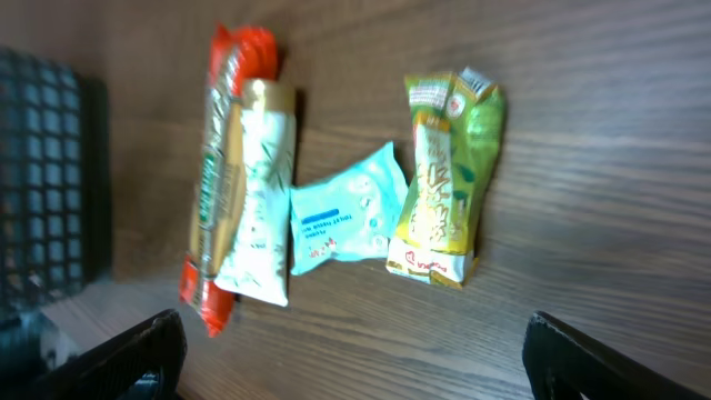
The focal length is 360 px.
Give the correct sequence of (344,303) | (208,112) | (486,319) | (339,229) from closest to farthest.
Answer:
(486,319) → (339,229) → (344,303) → (208,112)

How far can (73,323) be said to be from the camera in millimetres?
695

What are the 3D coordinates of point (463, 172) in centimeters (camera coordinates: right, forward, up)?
(6.7, 21.6, 1.5)

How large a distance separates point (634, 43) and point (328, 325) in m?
0.302

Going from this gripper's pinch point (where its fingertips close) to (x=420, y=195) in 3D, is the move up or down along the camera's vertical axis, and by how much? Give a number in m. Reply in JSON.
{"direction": "up", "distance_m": 0.037}

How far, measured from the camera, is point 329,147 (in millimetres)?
320

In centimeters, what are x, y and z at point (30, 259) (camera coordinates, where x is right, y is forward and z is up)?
(-44.6, 49.4, -8.5)

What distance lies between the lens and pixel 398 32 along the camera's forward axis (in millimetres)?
277

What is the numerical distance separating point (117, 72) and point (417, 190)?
1.771 ft

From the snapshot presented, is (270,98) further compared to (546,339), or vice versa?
(270,98)

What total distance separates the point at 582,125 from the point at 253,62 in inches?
10.25

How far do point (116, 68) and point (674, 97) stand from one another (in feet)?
2.122

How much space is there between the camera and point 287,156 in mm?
324

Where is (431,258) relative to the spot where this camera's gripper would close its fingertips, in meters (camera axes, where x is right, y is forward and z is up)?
(0.048, 0.123, -0.001)

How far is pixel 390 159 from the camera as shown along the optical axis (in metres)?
0.267

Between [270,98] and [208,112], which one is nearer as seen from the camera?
[270,98]

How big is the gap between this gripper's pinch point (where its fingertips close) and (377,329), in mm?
222

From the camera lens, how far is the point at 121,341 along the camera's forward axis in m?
0.073

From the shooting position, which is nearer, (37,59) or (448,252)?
(448,252)

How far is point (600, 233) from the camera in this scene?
211mm

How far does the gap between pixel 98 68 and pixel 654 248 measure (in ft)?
2.386

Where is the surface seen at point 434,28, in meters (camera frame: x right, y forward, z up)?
(0.060, 0.261, 0.124)

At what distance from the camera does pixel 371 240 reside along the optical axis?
272 millimetres

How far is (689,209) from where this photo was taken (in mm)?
188

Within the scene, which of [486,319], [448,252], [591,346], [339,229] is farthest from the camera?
[339,229]

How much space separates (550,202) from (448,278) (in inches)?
3.17

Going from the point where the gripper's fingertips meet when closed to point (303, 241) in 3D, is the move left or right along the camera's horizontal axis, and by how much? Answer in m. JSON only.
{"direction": "left", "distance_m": 0.042}
